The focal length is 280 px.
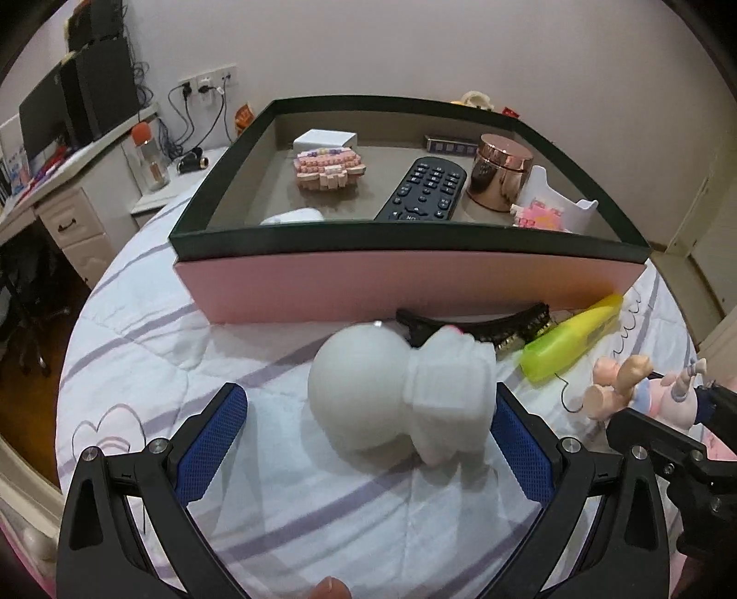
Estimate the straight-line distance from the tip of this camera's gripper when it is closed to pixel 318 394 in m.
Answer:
0.04

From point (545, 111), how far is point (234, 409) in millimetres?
1455

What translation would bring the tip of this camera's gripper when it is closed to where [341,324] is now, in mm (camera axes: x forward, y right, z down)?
(10, -10, -24)

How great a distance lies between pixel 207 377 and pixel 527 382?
0.16 metres

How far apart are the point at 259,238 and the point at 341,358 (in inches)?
2.16

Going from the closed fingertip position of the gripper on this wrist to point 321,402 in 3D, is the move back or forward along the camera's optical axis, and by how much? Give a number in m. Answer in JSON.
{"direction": "back", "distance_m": 0.041}

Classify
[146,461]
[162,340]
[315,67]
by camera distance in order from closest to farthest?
[146,461] → [162,340] → [315,67]

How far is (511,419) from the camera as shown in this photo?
82 millimetres

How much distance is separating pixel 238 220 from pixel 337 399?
5.56 inches

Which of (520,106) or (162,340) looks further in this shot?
(520,106)

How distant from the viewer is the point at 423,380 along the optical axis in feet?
0.26

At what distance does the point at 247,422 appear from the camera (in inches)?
4.28

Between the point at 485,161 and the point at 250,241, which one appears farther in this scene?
the point at 485,161

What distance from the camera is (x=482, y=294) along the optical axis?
13.3cm

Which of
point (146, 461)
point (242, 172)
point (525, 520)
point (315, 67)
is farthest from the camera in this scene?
point (315, 67)

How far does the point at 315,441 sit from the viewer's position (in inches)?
4.19

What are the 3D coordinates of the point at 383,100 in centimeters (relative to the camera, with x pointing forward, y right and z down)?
(24.3, 2.3, -21.3)

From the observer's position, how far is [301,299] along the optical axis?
0.418ft

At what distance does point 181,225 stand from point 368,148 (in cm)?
22.5

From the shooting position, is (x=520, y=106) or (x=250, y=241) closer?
(x=250, y=241)

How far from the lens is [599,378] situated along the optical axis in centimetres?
9.7

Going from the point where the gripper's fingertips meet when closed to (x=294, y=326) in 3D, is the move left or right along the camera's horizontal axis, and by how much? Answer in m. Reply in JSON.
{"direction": "left", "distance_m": 0.033}

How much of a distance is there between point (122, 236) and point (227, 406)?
98.9cm

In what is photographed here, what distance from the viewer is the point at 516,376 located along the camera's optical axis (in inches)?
4.95

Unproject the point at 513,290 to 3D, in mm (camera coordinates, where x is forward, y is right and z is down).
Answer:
(132, 78, -6)

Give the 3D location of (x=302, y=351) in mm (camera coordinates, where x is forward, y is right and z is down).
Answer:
(132, -28, 23)

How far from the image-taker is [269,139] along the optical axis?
0.23m
